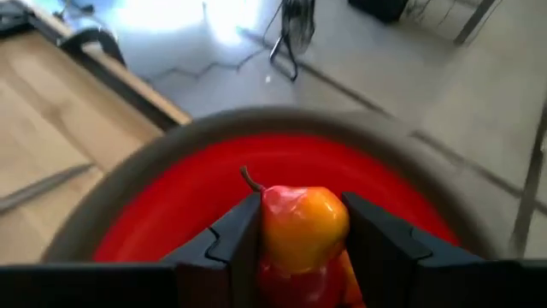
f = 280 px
> From pixel x=320, y=224, how far is the red-and-yellow pear at x=301, y=231? Give it in centimeters.
It's about 0.6 cm.
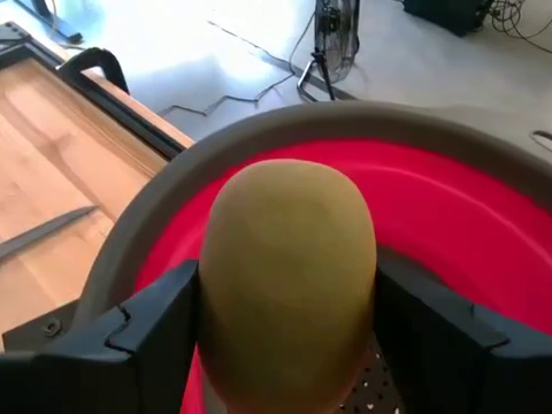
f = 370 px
> From pixel x=380, y=269, how far is the red bowl at x=487, y=219? Give it in centimeters.
It's about 10.6 cm.
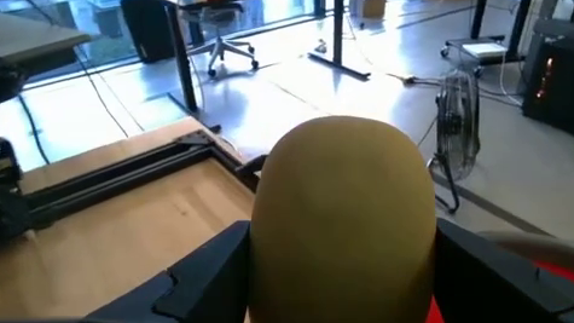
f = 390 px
> From pixel x=444, y=53, how far is the fruit at x=342, y=238? Give it in centimeters.
It's about 391.7 cm.
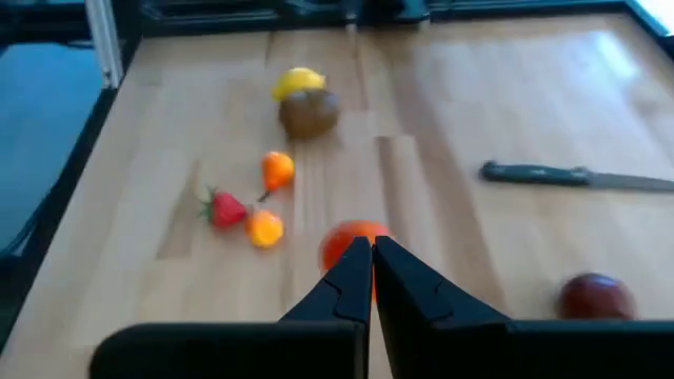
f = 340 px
> From pixel x=641, y=157, how far is pixel x=537, y=208? Give it in centimeters.
It's about 14.8 cm.
